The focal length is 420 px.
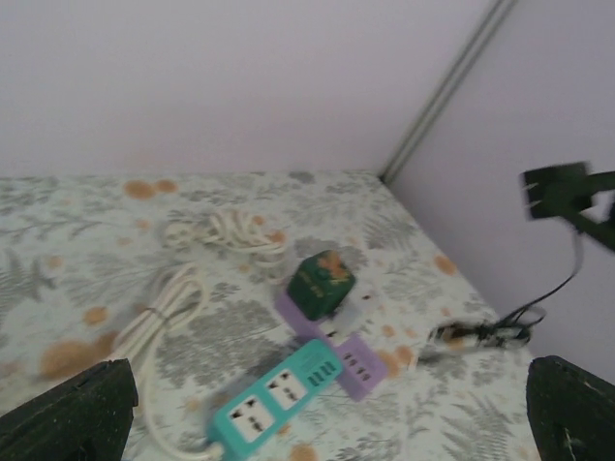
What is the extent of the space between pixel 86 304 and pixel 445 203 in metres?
0.664

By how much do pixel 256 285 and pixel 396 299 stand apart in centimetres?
22.7

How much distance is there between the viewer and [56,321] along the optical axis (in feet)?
1.362

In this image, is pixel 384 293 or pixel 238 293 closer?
pixel 238 293

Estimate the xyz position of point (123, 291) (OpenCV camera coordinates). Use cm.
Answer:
(-20.3, 6.7, 46.8)

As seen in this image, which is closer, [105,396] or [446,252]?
[105,396]

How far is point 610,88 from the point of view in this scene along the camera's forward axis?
61.1 cm

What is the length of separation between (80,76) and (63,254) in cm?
19.7

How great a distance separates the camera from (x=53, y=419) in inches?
2.78

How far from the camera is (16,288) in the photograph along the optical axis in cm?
42.3

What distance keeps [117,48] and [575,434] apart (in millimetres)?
522

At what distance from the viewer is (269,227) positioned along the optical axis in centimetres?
64.5

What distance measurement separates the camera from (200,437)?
0.393 meters

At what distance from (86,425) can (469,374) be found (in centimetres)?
60.9

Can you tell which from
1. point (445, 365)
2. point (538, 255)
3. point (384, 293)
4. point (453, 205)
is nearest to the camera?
point (445, 365)

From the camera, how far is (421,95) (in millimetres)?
802

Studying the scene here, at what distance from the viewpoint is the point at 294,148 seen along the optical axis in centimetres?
73.6

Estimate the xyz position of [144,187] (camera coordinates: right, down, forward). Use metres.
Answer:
(-0.229, -0.061, 0.597)

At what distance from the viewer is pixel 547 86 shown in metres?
0.678

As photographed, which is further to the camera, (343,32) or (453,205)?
(453,205)

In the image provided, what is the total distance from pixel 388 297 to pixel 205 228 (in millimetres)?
291

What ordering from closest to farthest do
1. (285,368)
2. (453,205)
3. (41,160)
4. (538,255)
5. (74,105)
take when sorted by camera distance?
(285,368)
(74,105)
(41,160)
(538,255)
(453,205)

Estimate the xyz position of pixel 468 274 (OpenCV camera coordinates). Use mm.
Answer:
(318, 87, 819)
